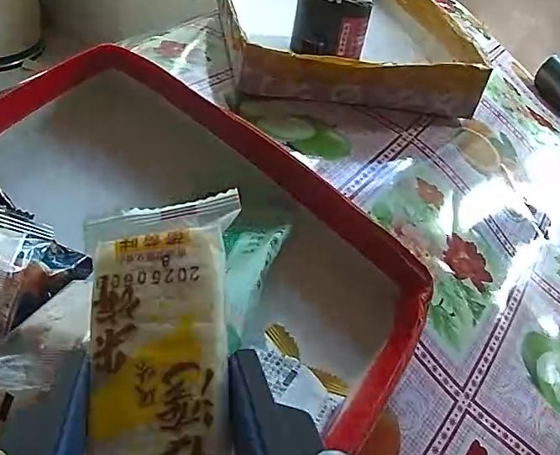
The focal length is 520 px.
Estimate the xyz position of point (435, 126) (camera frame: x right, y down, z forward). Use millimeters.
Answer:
(113, -71, 354)

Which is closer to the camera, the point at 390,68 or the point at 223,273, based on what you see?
the point at 223,273

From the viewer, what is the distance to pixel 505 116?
1.344 feet

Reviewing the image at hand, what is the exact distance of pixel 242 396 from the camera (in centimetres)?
10.1

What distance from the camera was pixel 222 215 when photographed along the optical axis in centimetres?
13.2

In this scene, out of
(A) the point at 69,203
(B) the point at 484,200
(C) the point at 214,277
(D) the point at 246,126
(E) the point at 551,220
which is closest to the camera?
(C) the point at 214,277

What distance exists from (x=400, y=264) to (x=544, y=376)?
130mm

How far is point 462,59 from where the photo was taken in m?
0.373

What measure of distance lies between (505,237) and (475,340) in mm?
92

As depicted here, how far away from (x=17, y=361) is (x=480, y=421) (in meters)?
0.216

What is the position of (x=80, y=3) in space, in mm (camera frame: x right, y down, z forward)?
(-732, -879, 1760)

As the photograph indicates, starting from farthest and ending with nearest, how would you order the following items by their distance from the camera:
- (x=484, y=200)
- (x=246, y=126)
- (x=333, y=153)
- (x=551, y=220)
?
1. (x=551, y=220)
2. (x=484, y=200)
3. (x=333, y=153)
4. (x=246, y=126)

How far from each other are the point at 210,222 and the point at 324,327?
0.335ft

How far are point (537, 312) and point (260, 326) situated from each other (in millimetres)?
197

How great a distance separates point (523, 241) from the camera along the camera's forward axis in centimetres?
33.5

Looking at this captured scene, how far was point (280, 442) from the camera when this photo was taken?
0.288 feet

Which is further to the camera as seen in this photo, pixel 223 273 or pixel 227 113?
pixel 227 113

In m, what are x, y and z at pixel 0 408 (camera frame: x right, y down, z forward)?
(-0.085, 0.058, 0.137)

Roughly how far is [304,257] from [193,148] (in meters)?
0.073

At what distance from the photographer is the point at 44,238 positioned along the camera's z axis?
0.570 ft

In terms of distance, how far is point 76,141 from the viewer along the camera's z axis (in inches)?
9.01

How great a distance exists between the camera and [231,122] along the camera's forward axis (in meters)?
0.237

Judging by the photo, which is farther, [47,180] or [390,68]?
[390,68]
